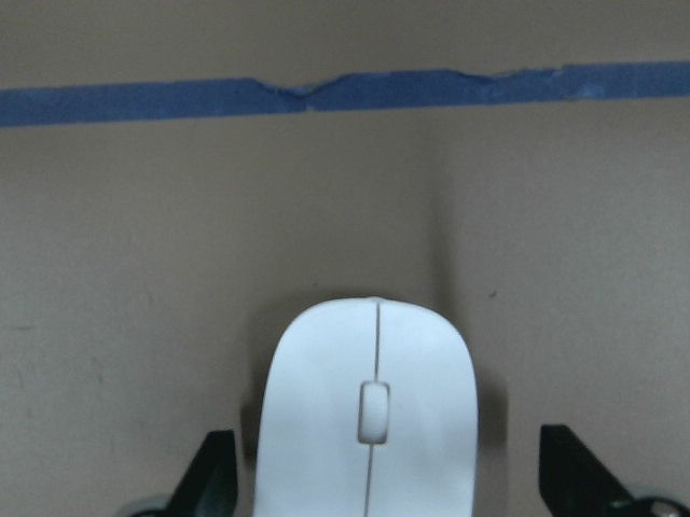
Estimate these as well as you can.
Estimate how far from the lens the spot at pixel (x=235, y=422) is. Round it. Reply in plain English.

Judging by eye, the spot at pixel (x=235, y=422) is 15 cm from the camera.

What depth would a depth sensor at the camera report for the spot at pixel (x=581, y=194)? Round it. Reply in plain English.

The camera sees the spot at pixel (x=581, y=194) at a depth of 14 cm.

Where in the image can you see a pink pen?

I'd need a view that shows the pink pen, and this one doesn't.

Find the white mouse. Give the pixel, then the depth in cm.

(x=367, y=421), 13 cm

